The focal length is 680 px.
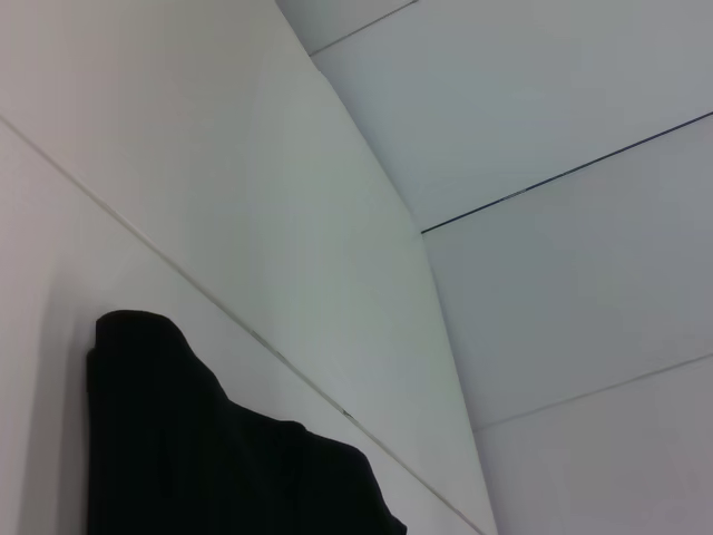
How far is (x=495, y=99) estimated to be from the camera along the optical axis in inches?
42.45

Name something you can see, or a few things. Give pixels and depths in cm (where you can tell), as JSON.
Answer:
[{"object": "shirt", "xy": [202, 447]}, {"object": "pale wall", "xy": [535, 134], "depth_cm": 110.7}]

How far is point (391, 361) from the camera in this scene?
0.73m

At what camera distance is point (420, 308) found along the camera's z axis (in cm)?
96.7

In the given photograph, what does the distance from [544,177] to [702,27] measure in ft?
1.03

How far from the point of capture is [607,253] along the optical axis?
1.02 m

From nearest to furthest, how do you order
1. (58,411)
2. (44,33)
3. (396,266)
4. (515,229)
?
1. (58,411)
2. (44,33)
3. (396,266)
4. (515,229)

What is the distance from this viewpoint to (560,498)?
2.852 ft

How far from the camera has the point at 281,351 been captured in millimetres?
485

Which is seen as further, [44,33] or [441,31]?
[441,31]

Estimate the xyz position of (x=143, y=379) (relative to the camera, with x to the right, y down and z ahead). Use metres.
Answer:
(-0.087, 0.046, 0.289)

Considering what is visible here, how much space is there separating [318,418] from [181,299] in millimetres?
163

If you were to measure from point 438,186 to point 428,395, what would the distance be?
0.45 meters

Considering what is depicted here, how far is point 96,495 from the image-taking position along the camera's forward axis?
0.26m

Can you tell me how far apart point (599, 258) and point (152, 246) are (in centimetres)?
80.4

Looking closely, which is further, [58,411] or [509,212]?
[509,212]

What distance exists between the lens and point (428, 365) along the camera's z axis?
0.88 metres

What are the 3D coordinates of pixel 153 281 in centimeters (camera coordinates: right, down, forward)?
(-10.6, 0.6, 37.0)
